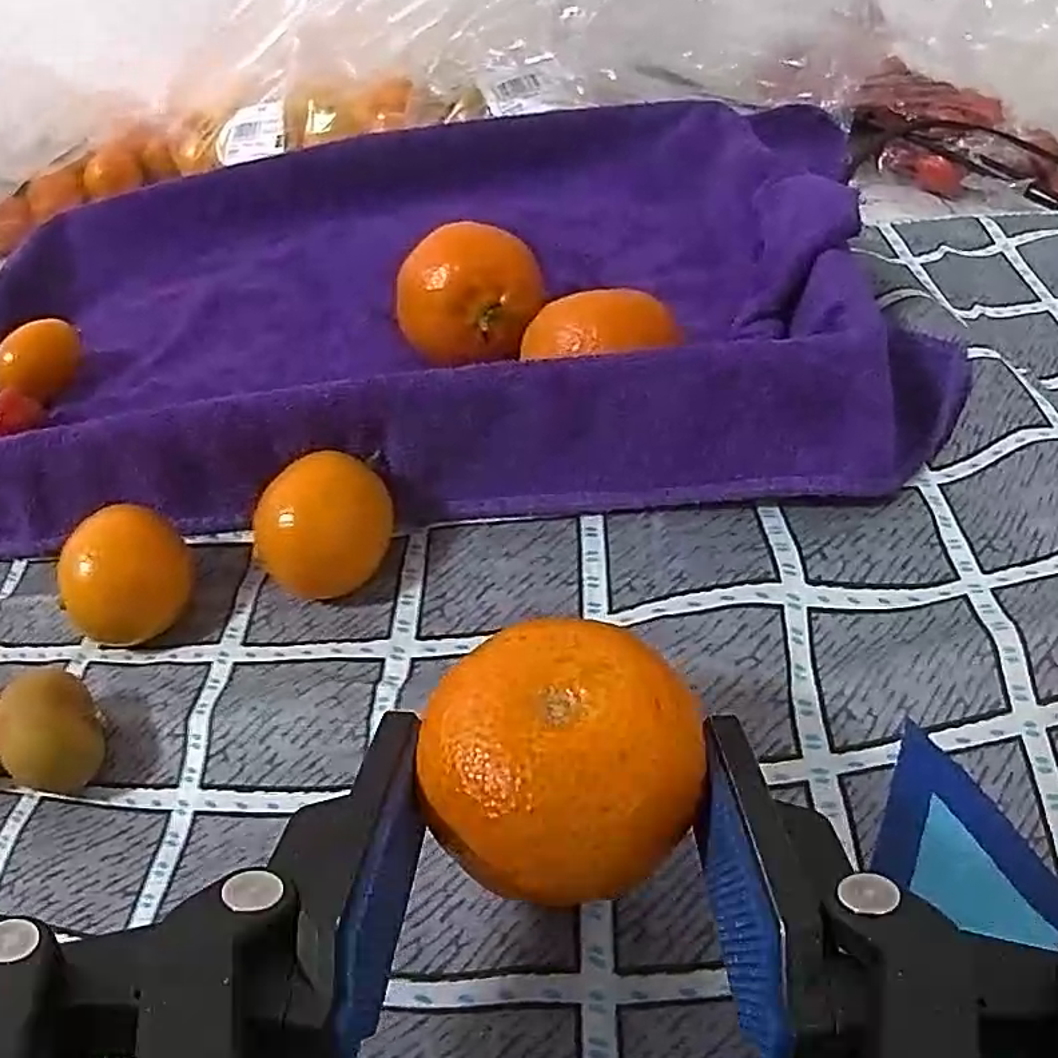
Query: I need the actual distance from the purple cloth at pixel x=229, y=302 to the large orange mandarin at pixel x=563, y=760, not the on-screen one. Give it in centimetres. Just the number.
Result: 26.4
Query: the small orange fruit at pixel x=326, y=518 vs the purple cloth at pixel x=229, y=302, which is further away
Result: purple cloth
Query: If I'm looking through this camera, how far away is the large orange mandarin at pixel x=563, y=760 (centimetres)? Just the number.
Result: 9.7
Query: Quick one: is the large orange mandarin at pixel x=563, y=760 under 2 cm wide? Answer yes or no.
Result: no
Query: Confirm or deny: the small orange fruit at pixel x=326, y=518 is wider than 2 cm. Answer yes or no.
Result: yes
